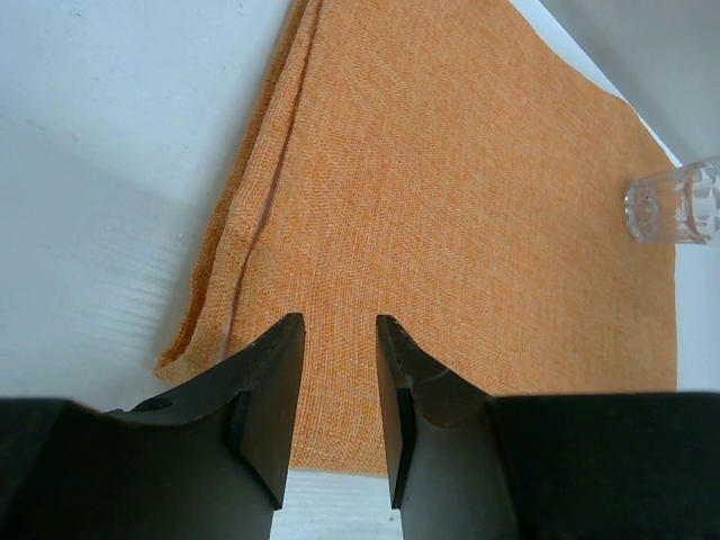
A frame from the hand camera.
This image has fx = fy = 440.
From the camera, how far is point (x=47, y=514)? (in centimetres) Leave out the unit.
3.3
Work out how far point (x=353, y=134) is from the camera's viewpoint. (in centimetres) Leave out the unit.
24.5
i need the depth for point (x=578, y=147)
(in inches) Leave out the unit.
15.3
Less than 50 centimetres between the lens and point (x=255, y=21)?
Yes
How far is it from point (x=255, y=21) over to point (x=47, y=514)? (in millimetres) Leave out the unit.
256
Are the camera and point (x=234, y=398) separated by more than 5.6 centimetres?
Yes
